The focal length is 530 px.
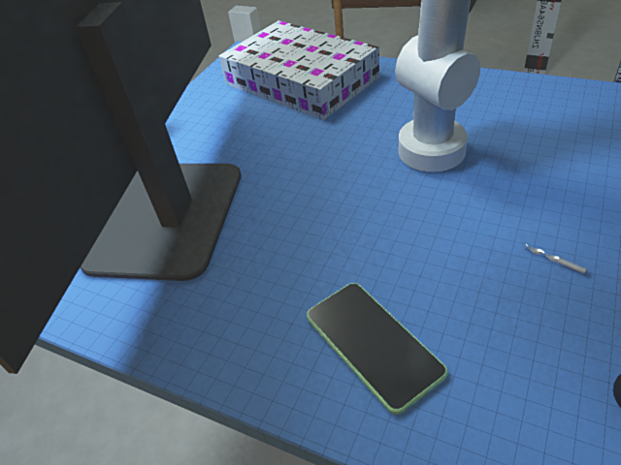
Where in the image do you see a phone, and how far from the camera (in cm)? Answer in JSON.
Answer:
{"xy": [376, 348], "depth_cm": 53.1}

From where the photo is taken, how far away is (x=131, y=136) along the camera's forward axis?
590 mm

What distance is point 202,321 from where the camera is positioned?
23.21 inches

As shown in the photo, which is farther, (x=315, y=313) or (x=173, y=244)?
(x=173, y=244)

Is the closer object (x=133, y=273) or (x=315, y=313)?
(x=315, y=313)

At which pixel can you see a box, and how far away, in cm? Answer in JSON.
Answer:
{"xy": [301, 68], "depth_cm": 86.0}

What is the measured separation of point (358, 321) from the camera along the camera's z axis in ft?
1.827

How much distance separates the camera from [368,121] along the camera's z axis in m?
0.832

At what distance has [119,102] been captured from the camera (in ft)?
1.835

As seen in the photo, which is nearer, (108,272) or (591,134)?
(108,272)

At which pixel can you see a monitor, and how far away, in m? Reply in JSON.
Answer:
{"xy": [93, 151], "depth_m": 0.541}

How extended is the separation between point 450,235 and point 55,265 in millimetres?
435

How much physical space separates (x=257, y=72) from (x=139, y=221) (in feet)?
1.114

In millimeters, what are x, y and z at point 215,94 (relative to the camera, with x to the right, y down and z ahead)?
(-170, -248, 944)

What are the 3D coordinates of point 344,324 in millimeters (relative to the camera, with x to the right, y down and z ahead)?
(36, 97, 556)

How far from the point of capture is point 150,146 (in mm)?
606

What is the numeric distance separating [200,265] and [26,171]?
0.775ft

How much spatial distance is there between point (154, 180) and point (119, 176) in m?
0.050

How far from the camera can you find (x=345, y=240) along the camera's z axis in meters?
0.653

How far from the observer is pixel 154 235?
2.240 ft
